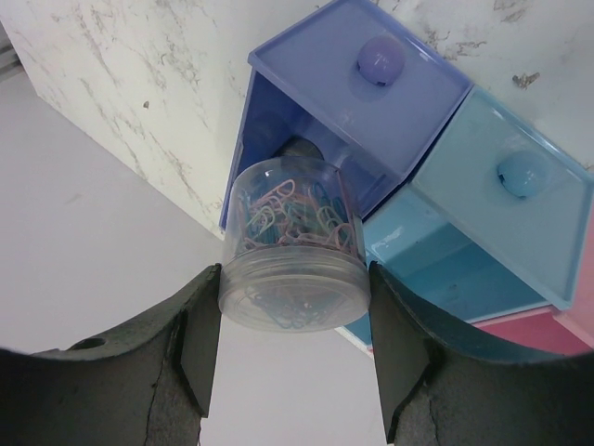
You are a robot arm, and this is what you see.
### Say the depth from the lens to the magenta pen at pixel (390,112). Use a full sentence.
No magenta pen in view, so I can't say.

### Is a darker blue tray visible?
Yes.

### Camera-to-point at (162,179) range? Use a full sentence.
Along the camera's viewing axis, the point at (162,179) is 475 millimeters out.

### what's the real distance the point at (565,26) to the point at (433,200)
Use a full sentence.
The segment joining the point at (565,26) and the point at (433,200) has a length of 84 millimeters.

